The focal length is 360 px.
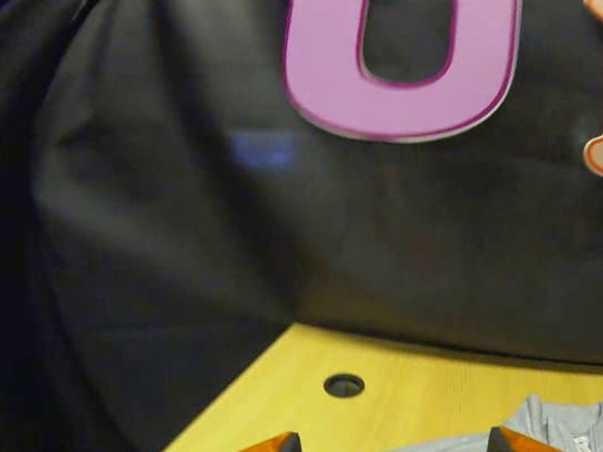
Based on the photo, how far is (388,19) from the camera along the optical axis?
0.35m

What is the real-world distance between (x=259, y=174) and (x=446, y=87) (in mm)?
250

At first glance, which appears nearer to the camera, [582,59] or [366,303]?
[582,59]

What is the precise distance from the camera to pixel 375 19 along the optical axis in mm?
354

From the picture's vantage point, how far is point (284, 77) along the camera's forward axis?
16.12 inches

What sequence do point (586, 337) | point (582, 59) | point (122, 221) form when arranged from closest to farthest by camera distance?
point (582, 59), point (586, 337), point (122, 221)

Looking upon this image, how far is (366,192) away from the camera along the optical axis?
414 millimetres

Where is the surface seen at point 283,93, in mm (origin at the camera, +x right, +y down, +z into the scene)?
(-32, -185, 415)

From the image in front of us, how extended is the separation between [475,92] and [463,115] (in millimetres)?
34

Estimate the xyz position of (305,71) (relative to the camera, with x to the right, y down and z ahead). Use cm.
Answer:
(-0.8, -21.0, 39.7)

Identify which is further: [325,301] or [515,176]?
[325,301]

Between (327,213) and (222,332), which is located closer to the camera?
(327,213)

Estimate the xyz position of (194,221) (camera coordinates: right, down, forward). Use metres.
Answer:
(-0.155, -0.012, 0.502)

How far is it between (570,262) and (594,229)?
5.8 cm

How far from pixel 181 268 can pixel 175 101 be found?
0.28 metres

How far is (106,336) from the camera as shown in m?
0.54

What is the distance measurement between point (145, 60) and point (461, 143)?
475 millimetres

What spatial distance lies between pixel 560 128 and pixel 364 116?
0.721 ft

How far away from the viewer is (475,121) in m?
0.34

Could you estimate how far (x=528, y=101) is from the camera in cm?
31.2

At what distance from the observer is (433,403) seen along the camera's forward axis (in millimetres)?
362

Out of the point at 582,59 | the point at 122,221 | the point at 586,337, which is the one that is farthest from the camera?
the point at 122,221

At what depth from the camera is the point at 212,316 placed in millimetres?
537
